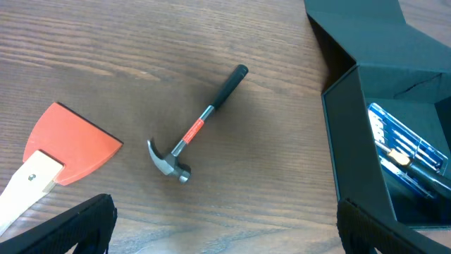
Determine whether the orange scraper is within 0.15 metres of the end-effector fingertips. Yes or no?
no

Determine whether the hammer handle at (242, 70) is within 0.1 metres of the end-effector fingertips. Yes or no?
no

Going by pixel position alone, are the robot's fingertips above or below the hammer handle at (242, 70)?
below

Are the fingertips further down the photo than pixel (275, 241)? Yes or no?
no

